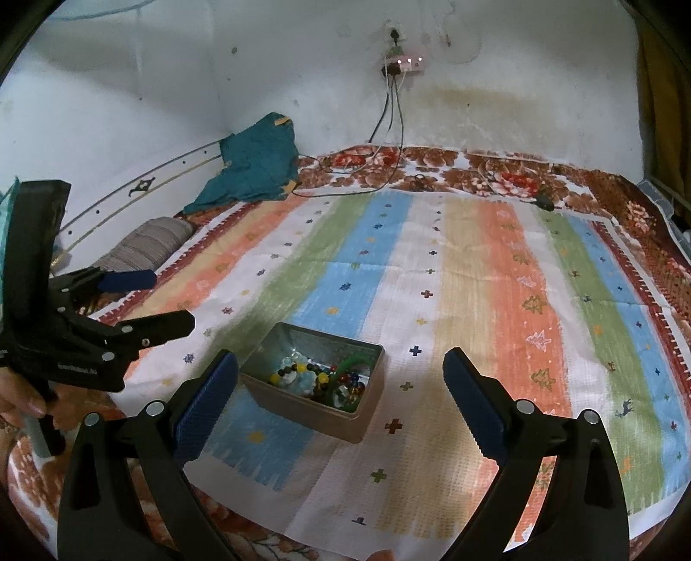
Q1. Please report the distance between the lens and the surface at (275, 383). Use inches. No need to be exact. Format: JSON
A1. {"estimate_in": 12}

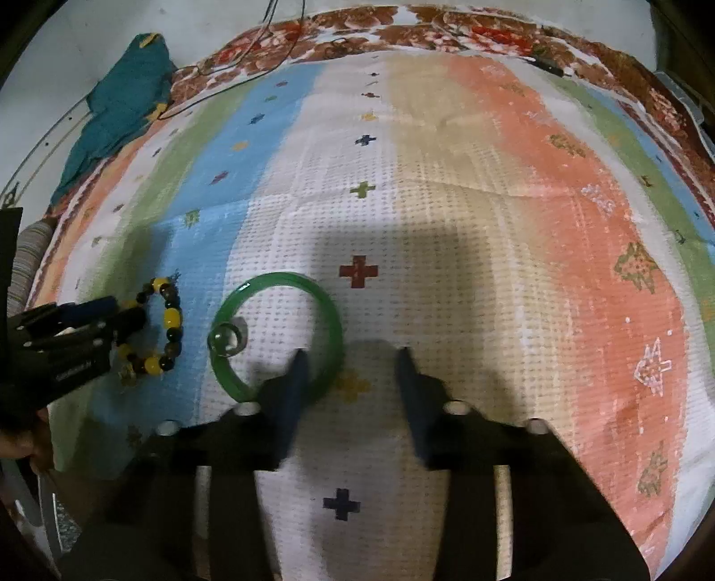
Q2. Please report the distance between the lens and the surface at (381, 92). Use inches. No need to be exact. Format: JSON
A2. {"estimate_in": 10}

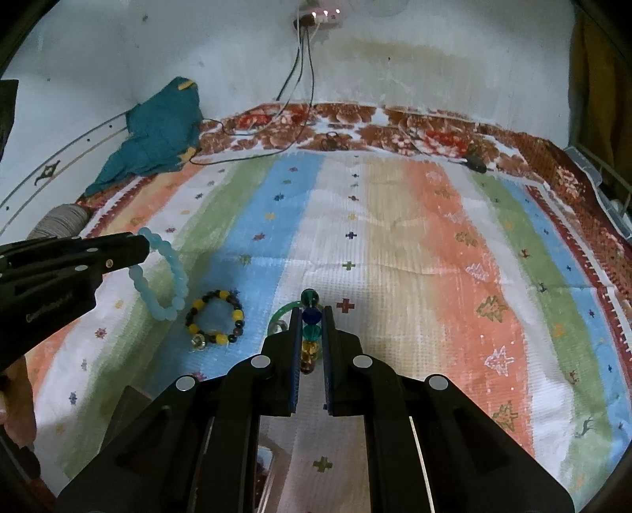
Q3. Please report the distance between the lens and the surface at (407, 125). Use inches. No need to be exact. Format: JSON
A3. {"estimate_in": 26}

